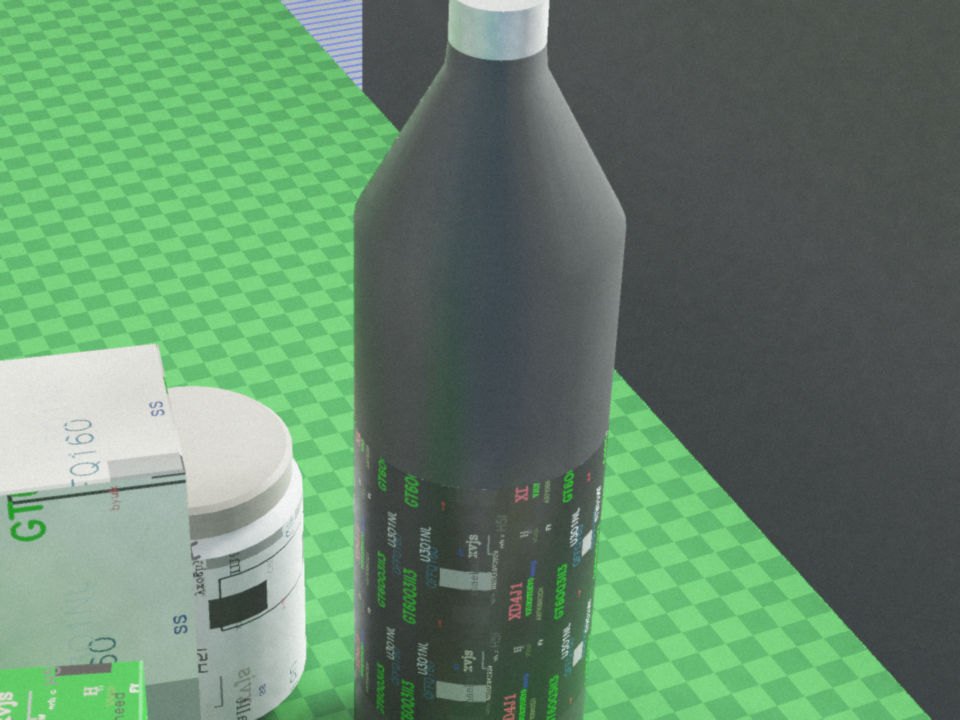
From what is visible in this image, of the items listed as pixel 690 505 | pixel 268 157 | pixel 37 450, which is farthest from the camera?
pixel 268 157

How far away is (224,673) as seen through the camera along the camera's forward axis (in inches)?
29.67

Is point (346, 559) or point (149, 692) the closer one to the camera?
point (149, 692)

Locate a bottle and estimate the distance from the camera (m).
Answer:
[482, 388], 0.634 m

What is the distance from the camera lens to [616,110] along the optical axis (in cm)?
129.0

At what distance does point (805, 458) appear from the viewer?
116.9 cm

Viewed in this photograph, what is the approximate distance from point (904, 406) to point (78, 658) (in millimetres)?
571

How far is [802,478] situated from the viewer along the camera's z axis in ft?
3.861

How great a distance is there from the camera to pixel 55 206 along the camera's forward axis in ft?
3.617

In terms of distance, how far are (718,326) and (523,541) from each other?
1.896 ft

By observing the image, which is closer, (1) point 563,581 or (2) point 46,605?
(2) point 46,605

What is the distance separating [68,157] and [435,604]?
0.548 meters

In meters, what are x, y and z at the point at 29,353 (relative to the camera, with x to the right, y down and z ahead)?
(-0.221, -0.003, 0.985)

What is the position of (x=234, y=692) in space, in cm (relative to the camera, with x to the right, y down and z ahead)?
(-9.3, 12.6, 76.1)

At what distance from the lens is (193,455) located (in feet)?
2.420

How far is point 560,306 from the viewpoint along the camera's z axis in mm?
624

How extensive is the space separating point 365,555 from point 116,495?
0.139m

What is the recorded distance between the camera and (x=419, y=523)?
671 mm
